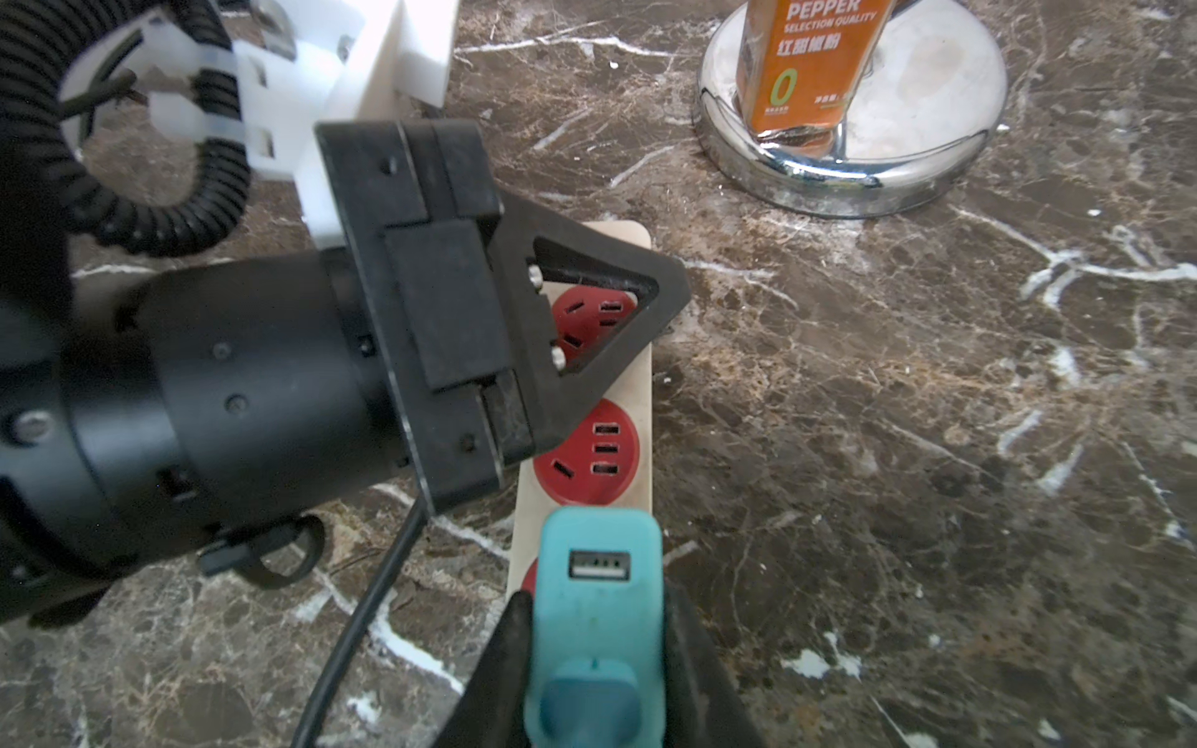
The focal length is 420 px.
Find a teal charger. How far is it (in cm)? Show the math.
Location: (599, 566)
Endpoints: (533, 627), (663, 627)
Size in pixels = 663 - 533 = 130 px
Real size ≈ 2.4 cm
Depth = focal length × real size / size in pixels = 420 × 2.4 / 130 = 7.8 cm
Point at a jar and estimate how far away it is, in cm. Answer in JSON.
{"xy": [809, 59], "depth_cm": 16.0}
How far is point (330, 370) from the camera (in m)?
0.08
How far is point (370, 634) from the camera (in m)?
0.16
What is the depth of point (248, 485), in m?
0.08
